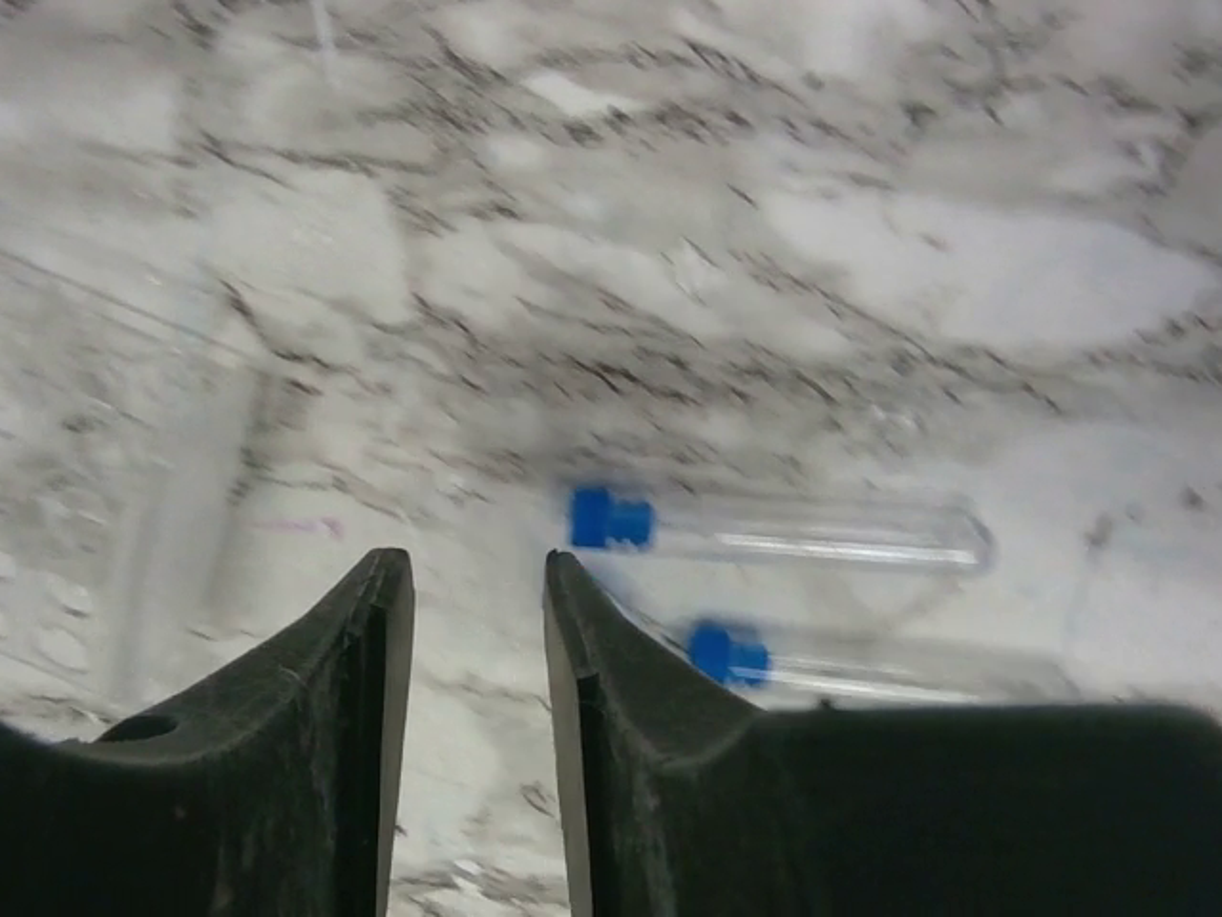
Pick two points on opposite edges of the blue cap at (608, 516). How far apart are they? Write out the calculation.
Physical span ≈ 1.7 cm
Edge pixels: (569, 516), (655, 518)
Apparent span = √((655 - 569)² + (518 - 516)²) = 86 px
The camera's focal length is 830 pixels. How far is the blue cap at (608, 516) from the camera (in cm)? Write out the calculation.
Distance from the camera = focal length × physical span / apparent span = 830 × 1.7 / 86 = 16.4 cm
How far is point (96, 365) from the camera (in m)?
0.181
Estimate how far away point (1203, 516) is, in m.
0.160
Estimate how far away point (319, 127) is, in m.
0.149
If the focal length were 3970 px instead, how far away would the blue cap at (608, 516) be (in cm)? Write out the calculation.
Distance from the camera = focal length × physical span / apparent span = 3970 × 1.7 / 86 = 78.5 cm
